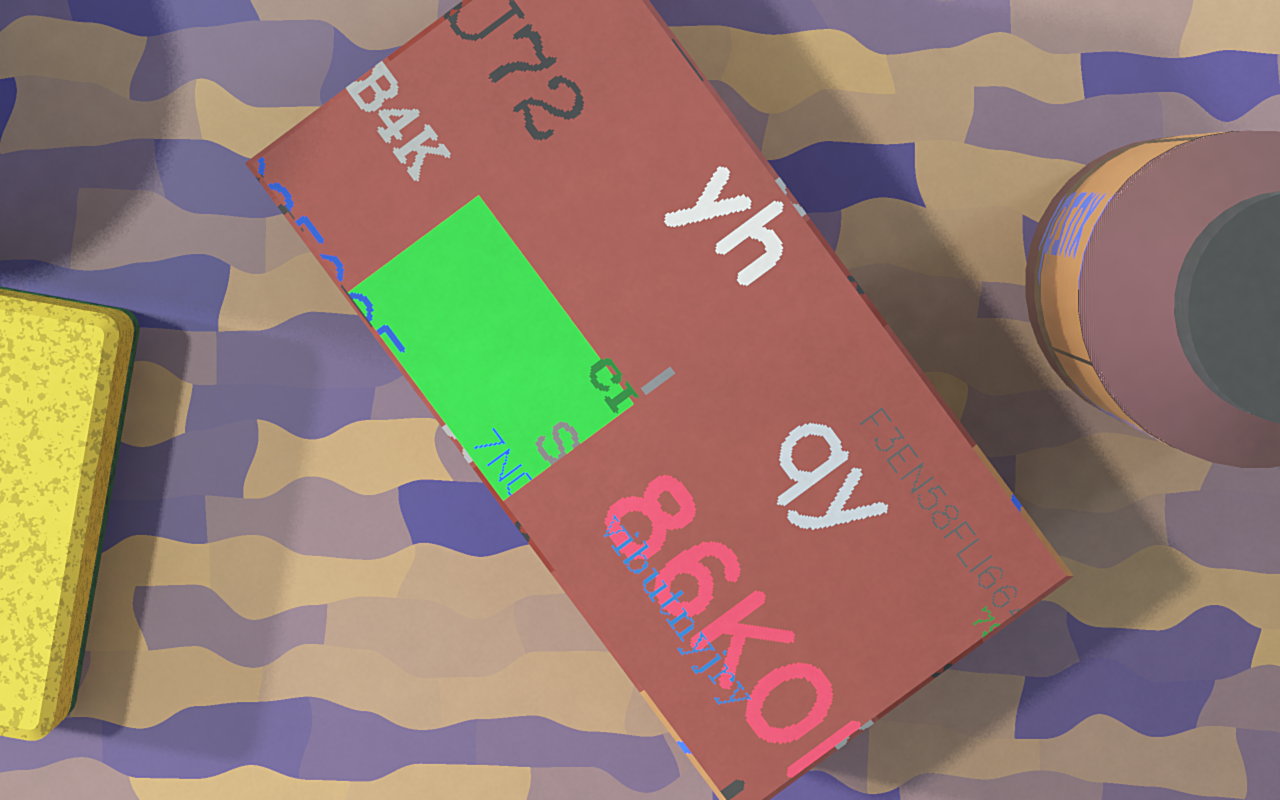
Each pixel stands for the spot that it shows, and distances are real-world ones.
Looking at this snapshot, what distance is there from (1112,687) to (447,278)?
0.144 m

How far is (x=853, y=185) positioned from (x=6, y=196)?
135 mm

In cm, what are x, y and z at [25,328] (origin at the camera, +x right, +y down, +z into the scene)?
(-9.4, -1.1, 58.9)

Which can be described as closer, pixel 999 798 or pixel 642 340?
pixel 642 340

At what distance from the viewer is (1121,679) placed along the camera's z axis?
0.620 m

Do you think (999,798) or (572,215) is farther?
(999,798)

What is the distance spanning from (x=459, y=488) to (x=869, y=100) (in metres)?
0.090

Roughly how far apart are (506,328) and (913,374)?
0.057 metres

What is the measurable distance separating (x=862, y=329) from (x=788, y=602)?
40 millimetres

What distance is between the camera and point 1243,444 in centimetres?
52.2

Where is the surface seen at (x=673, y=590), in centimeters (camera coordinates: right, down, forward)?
(0.5, 2.7, 54.5)

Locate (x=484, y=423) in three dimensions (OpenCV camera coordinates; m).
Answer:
(-0.022, 0.003, 0.543)

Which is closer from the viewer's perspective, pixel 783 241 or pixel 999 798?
pixel 783 241

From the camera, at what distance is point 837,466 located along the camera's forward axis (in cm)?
54.4

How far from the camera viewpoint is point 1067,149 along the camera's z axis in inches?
24.23

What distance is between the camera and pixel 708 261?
54.2 centimetres

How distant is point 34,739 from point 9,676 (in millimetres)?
11

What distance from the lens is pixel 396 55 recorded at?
0.540 m

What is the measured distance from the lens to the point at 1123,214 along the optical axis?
1.728 ft

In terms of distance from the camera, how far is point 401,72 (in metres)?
0.540

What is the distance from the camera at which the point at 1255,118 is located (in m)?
0.615
